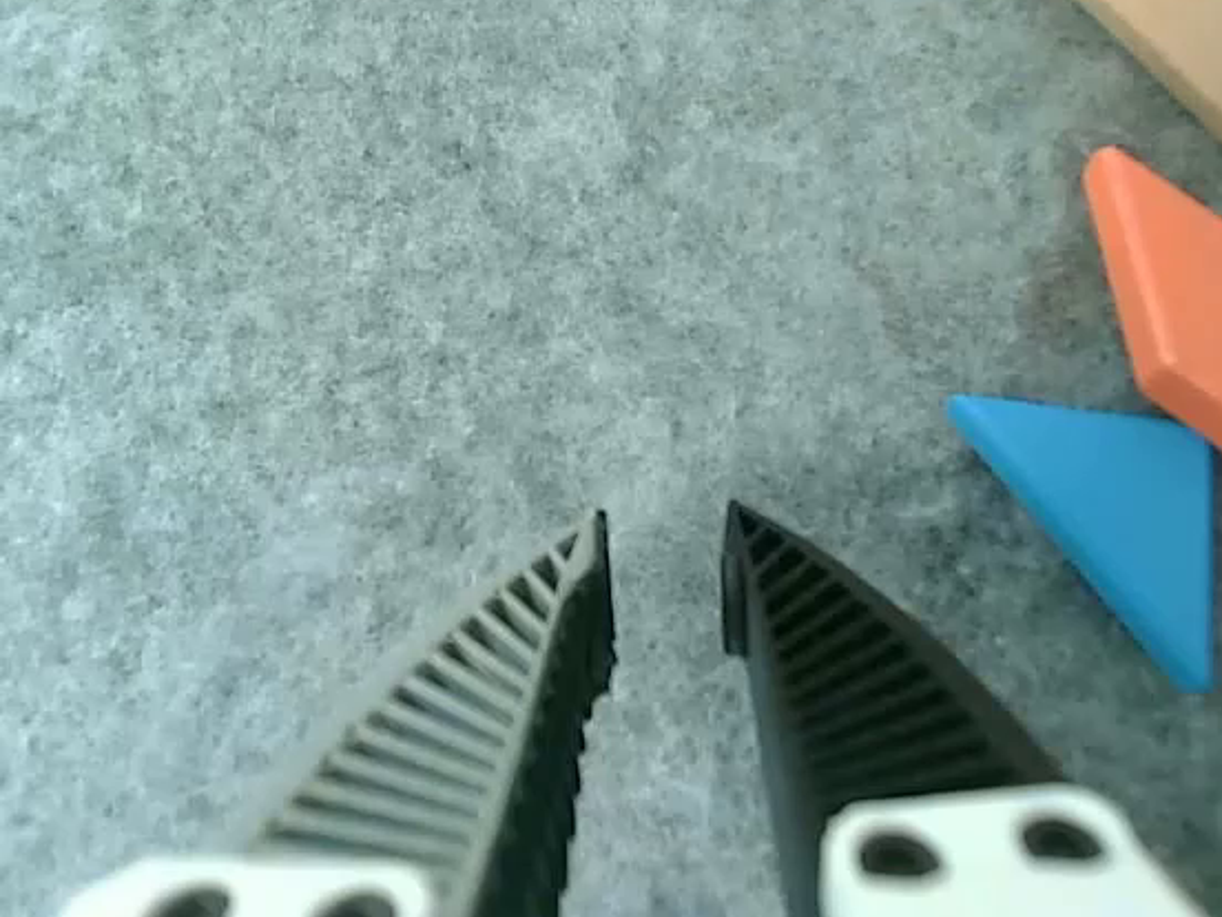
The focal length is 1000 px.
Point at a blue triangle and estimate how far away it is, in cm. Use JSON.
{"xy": [1119, 503], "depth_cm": 12.0}
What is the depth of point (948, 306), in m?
0.132
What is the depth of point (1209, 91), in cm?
13.1
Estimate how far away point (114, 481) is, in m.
0.142
